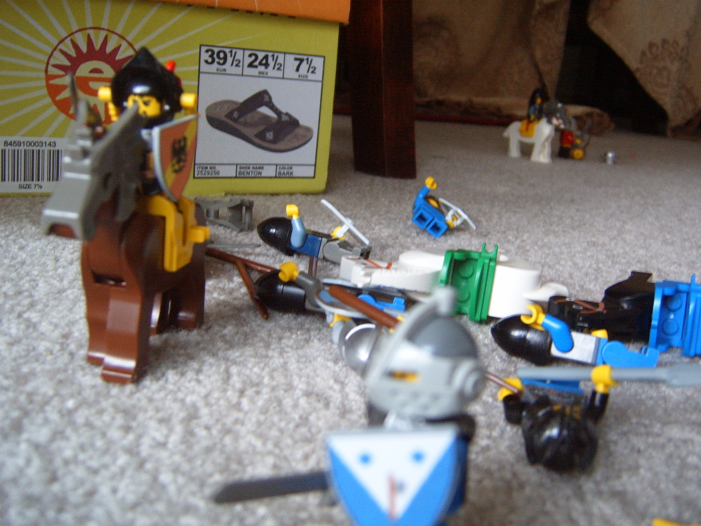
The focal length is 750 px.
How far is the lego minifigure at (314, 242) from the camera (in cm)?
29.5
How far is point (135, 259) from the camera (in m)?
0.176
